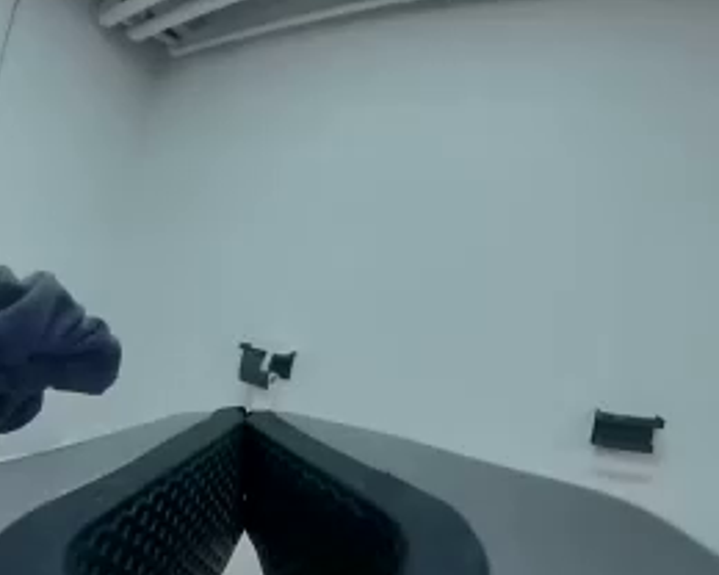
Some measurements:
Prompt: Estimate the distance from the camera to the spot at [233, 181].
(1) 2712 mm
(2) 1636 mm
Response: 2

Prompt: Does the spot at [612, 100] or the cloth near [9, 335] sit farther from the camera?
(1) the cloth near [9, 335]
(2) the spot at [612, 100]
Response: 2

Prompt: Which is the more distant of the spot at [576, 217] and the spot at [405, 45]?
(1) the spot at [405, 45]
(2) the spot at [576, 217]
Response: 1

Prompt: Along the viewing direction, how far away is the spot at [167, 435]?
(1) 160 mm
(2) 92 mm
Response: 2

